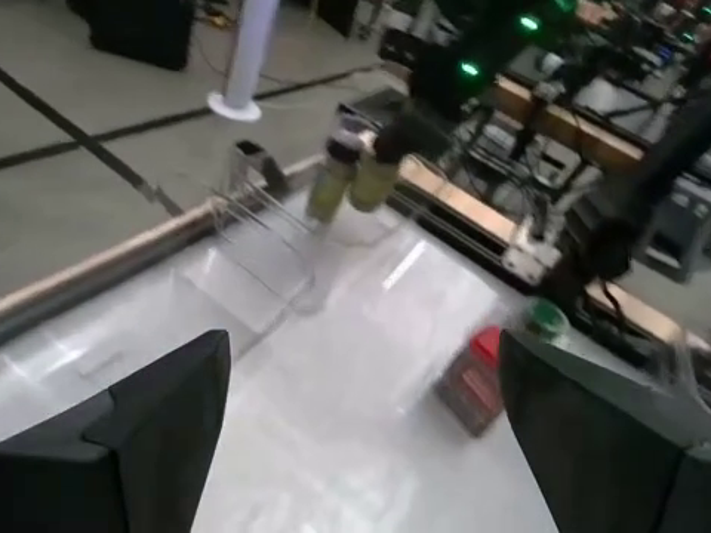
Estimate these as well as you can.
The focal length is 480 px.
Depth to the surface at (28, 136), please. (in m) 1.879 m.
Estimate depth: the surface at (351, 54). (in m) 4.249 m.
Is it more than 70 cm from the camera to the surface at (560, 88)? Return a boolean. True
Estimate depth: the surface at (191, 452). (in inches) 3.2 in.
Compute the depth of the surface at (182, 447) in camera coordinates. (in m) 0.077 m.
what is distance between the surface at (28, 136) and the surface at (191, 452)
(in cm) 229.9 cm.
